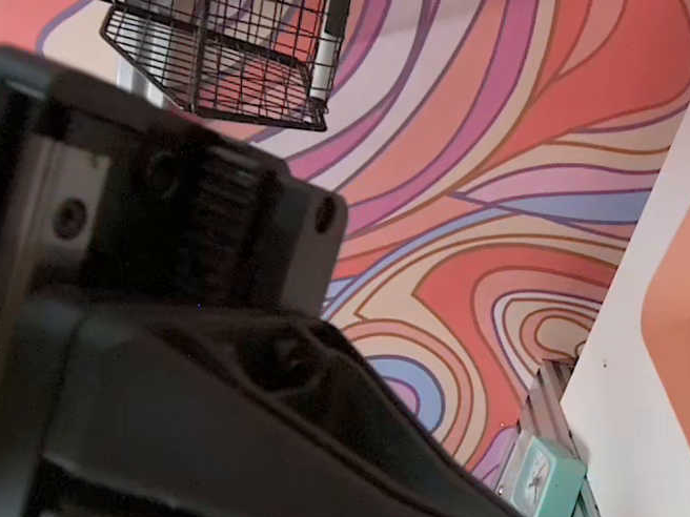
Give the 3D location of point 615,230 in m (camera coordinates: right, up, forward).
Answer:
(0.244, 0.027, 0.617)

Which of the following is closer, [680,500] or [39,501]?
[39,501]

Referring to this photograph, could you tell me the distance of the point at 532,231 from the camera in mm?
626

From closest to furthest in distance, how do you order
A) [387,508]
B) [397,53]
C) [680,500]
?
1. [387,508]
2. [680,500]
3. [397,53]

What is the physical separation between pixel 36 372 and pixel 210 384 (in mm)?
23

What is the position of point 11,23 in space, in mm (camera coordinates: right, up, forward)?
(-207, 142, 591)

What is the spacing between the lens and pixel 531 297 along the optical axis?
0.651 metres

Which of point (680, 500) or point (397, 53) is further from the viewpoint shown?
point (397, 53)

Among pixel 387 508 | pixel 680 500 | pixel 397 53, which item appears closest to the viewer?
pixel 387 508

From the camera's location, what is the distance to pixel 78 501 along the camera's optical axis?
111 mm

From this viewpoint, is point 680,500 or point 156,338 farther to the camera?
point 680,500

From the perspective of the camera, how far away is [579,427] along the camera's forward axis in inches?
22.26

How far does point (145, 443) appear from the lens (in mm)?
108

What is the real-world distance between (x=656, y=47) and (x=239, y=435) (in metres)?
0.551

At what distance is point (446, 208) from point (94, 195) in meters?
0.512

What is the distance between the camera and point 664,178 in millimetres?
515

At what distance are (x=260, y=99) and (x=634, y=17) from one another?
0.290 m

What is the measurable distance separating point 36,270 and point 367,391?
0.182 feet

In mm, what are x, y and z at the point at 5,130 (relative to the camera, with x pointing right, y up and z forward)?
(-44, 15, 121)

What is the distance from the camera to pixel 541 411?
651 mm

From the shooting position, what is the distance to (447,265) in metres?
0.644

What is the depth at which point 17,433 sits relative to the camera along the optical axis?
0.370 ft
